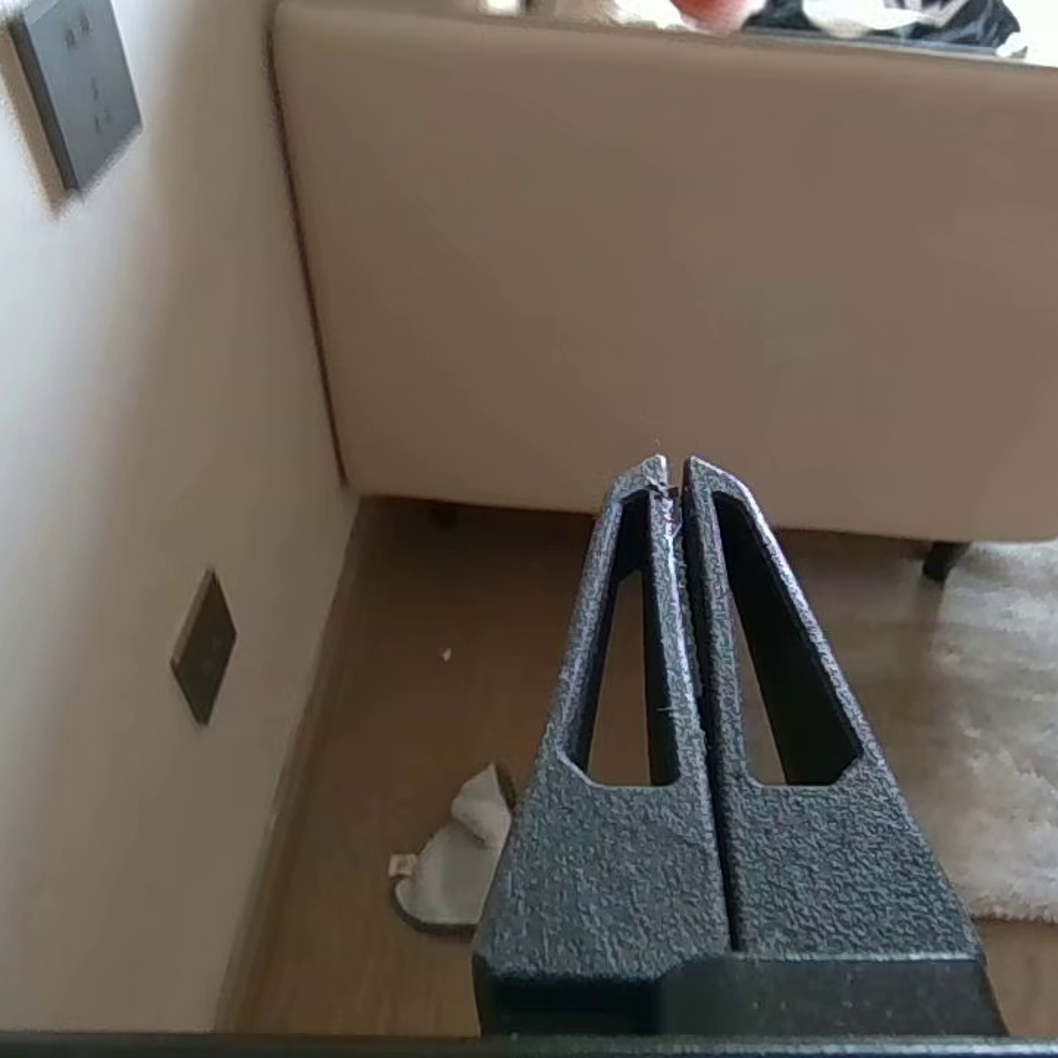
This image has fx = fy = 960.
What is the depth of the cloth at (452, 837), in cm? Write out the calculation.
Actual span ≈ 15.8 cm
Edges: (422, 928), (473, 774)
Apparent span = sqrt((473 - 422)^2 + (928 - 774)^2) = 162 px
Depth = focal length * actual span / apparent span = 960 * 15.8 / 162 = 93.6 cm
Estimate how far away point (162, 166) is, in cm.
55.5
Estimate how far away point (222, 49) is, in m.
0.631
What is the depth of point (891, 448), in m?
0.998
